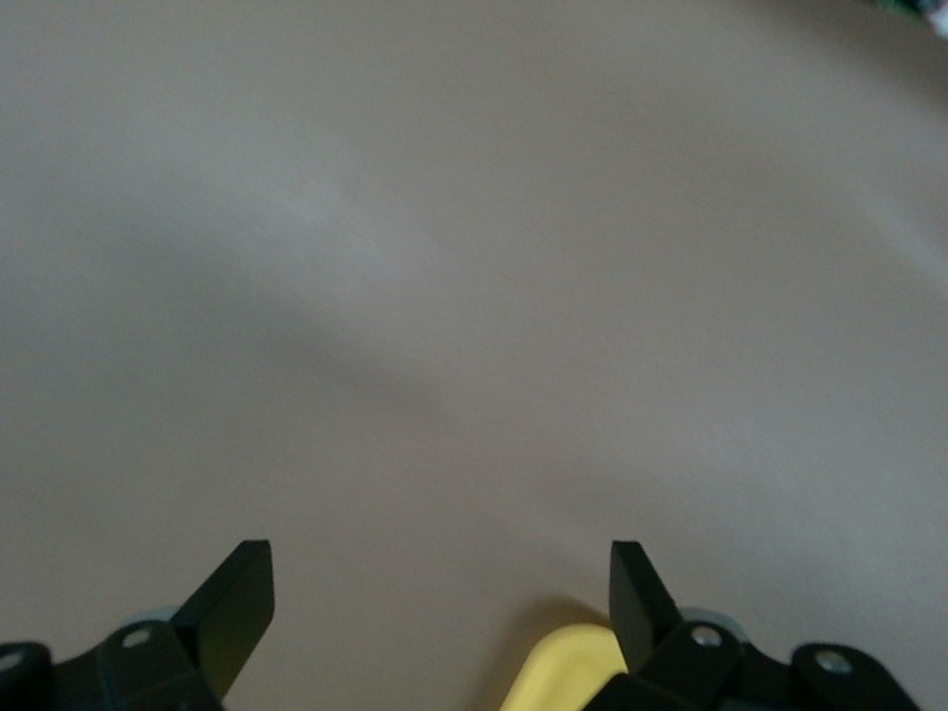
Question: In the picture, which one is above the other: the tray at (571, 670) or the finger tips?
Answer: the finger tips

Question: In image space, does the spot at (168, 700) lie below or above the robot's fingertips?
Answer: below

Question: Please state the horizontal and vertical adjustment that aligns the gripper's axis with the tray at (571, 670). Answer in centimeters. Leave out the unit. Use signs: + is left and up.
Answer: -6.8, -14.7

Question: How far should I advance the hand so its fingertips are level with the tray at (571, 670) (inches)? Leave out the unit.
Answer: 7.1

